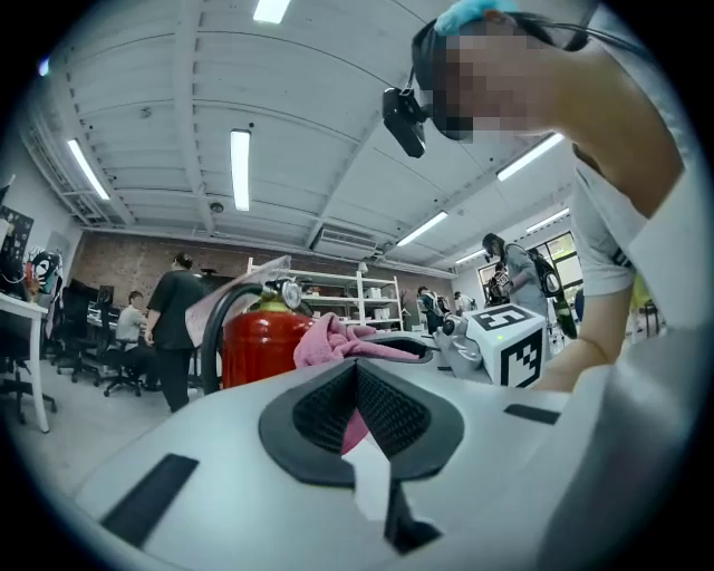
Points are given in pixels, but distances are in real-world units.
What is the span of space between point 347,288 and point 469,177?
10.717 feet

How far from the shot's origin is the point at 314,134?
5.163 ft

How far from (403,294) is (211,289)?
4.321 meters

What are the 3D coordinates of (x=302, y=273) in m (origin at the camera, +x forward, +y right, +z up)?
(2.940, -0.956, 0.161)

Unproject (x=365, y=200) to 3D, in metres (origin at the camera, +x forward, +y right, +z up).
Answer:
(2.764, 0.163, 1.448)

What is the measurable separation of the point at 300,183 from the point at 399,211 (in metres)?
1.899

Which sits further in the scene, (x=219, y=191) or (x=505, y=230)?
(x=505, y=230)

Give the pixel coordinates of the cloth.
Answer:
(334,334)

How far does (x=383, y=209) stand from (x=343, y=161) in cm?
126.0

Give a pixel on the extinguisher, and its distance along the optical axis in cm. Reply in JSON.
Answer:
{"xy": [251, 341], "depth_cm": 16.1}

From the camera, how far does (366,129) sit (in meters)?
1.576

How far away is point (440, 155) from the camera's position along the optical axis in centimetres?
189.1

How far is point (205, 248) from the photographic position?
8.845ft

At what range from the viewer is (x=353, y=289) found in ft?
12.853

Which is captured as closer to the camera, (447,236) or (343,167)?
(343,167)

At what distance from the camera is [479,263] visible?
5.195 metres

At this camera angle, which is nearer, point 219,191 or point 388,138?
point 388,138

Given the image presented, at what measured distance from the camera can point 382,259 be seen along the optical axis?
448.5cm

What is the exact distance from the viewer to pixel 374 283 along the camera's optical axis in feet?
12.498
